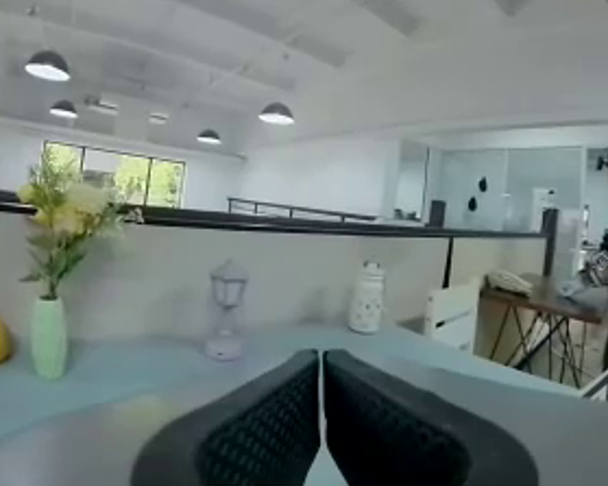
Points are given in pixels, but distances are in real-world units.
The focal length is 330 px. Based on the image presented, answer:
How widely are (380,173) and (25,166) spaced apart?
5.54 meters

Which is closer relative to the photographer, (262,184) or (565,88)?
(565,88)

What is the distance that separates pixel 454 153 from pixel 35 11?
20.851 ft

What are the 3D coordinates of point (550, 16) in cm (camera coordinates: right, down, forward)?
(274.9, -240.1, 255.0)

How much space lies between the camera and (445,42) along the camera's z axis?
11.859 feet

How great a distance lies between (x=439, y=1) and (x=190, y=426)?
4430 mm

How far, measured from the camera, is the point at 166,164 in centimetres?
515.0

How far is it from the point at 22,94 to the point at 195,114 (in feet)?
9.73

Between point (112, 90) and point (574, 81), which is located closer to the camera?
point (574, 81)

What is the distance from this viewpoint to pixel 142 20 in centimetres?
372.2

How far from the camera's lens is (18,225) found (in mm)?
463

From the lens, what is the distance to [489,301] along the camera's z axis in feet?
4.90

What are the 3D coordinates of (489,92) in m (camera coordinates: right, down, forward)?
(2.193, -1.711, 3.271)

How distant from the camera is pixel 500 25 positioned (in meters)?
3.03

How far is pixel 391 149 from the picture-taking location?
14.688ft

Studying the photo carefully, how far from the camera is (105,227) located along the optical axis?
468 mm

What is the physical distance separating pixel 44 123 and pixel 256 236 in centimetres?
583.7

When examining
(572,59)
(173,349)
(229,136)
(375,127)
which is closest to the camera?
(173,349)

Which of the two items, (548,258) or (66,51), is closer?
(548,258)

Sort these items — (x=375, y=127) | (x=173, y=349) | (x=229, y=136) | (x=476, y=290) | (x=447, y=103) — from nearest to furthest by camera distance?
(x=173, y=349) → (x=476, y=290) → (x=447, y=103) → (x=375, y=127) → (x=229, y=136)

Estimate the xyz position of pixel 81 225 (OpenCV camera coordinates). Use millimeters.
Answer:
(-331, -17, 441)

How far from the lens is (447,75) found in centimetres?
366.5

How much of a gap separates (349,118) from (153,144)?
10.649 ft
